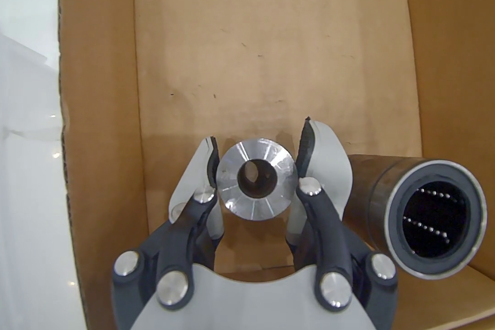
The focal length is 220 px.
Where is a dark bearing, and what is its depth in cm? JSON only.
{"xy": [435, 217], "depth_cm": 9.9}
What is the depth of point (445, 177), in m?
0.089
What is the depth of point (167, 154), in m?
0.146
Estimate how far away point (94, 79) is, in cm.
9.9
